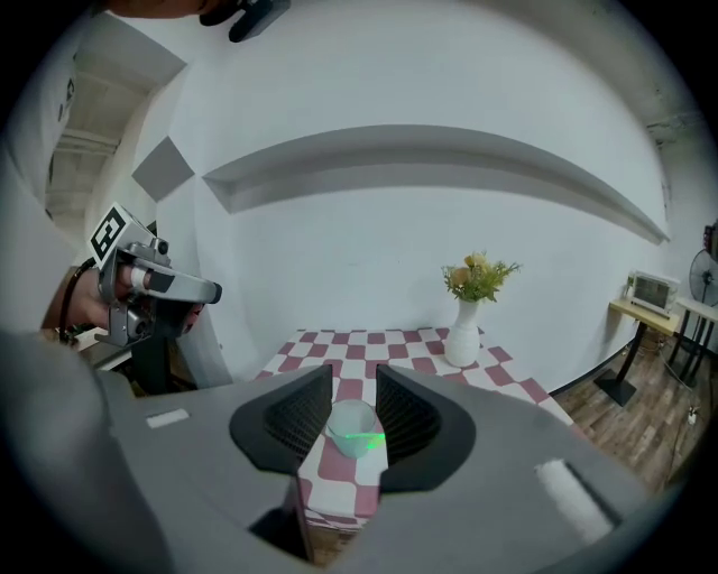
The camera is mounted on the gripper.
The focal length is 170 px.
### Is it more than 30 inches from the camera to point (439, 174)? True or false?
false

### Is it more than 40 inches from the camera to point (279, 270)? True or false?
false

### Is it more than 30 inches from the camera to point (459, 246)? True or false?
false

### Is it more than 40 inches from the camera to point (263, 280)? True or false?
false

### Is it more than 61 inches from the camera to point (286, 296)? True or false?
false

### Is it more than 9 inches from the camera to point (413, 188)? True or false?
true

